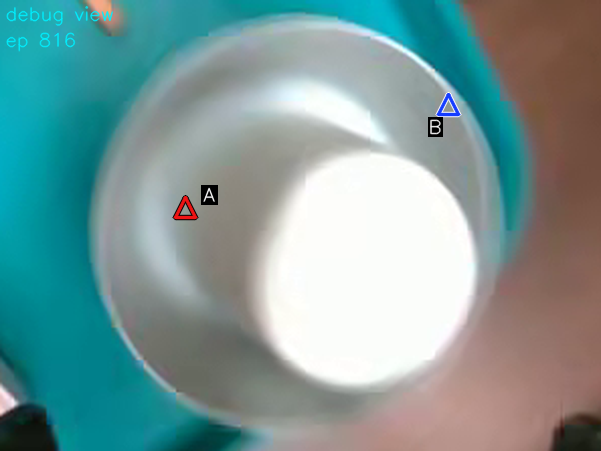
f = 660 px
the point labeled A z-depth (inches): 8.2
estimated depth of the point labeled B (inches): 8.1
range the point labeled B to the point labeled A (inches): 3.5
